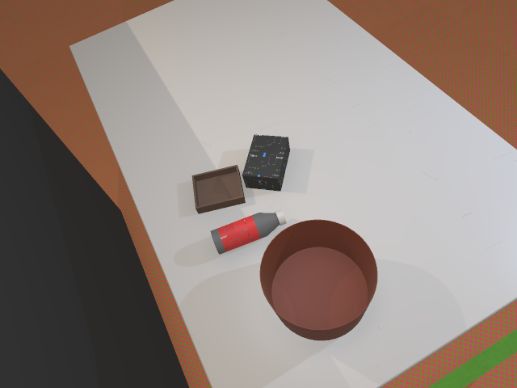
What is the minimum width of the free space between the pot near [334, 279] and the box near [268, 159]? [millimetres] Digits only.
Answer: 142
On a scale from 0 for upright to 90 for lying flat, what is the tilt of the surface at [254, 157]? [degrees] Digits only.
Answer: 90
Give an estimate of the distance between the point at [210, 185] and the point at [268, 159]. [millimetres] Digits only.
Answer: 144
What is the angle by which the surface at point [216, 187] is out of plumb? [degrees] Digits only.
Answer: 90
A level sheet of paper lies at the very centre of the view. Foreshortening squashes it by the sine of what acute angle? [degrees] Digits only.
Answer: 56
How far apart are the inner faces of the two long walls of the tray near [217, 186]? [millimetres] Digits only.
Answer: 80
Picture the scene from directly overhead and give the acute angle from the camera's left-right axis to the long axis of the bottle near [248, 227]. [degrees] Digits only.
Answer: 19
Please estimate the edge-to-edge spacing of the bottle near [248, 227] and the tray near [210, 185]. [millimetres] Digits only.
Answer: 54
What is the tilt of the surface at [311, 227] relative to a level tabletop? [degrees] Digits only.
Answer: 86
